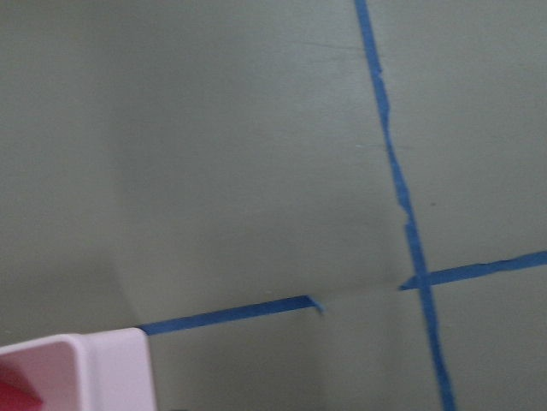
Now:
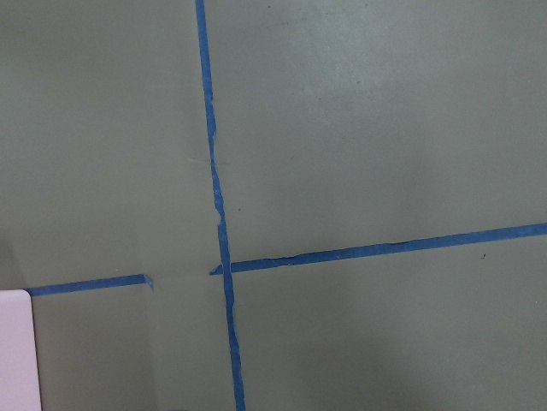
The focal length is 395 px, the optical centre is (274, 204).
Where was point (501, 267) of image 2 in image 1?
out of view
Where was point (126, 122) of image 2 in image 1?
[266, 104]
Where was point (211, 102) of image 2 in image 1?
[378, 73]
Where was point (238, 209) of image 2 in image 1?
[431, 203]
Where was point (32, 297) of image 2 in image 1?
[149, 337]
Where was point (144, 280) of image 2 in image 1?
[307, 303]
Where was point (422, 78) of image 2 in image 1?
out of view
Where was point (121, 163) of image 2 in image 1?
[263, 155]
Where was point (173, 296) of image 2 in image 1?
[352, 322]
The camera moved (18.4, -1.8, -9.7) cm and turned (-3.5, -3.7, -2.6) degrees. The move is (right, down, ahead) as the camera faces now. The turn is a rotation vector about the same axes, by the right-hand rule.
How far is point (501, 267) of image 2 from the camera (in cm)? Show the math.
In image 1: out of view, so can't triangulate
Depth ≈ 35.5 cm
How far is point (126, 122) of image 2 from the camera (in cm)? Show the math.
In image 1: (266, 104)
Lens distortion: small
Corrected for the turn = (266, 104) rotated by (3.5, 3.7, 2.6) degrees = (297, 78)
Disparity in x = 297 - 126 = 171 px
Pixels from centre = 297 - 274 = 23 px
Depth = (focal length × move right - pixels from centre × move ahead) / disparity = (395 × 18.4 - 23 × (-9.7)) / 171 = (7268 - (-223.1)) / 171 = 7491.1 / 171 = 43.8 cm
